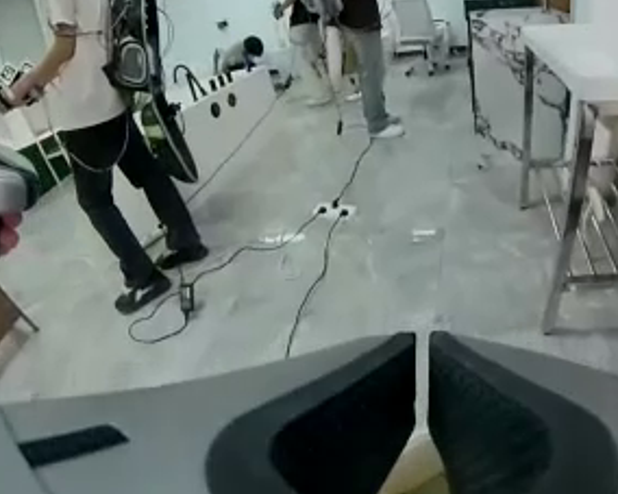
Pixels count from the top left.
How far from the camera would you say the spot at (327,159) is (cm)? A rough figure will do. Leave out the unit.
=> 219
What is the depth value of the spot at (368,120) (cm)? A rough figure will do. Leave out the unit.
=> 223
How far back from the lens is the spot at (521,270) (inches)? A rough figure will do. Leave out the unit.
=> 41
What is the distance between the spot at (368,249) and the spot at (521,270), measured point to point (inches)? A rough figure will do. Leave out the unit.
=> 25
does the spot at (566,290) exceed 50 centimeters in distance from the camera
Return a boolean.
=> True
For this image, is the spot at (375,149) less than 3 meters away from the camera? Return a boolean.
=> True
